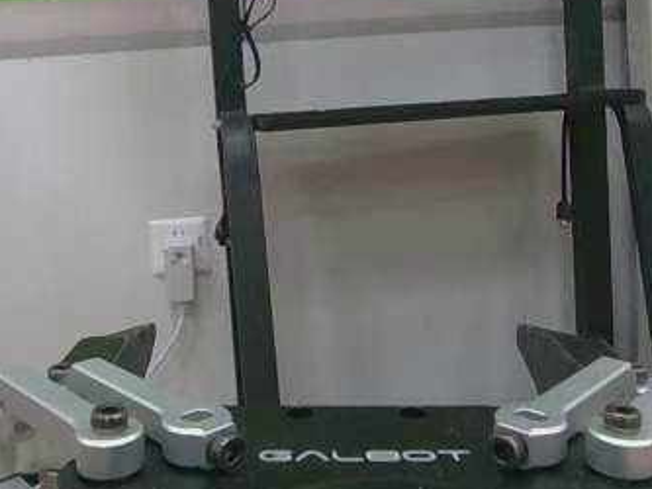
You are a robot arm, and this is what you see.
Give me the range from the camera to pixel (x=355, y=214). Measure in metres. Digits only. -> 1.21
Pixel (x=147, y=243) or pixel (x=629, y=133), which one's closer? -> pixel (x=629, y=133)
Depth to pixel (x=255, y=87), please. Measure in metres. Digits only. -> 1.15
I'm checking: pixel (x=533, y=223) further than 2 m from the camera? -> No
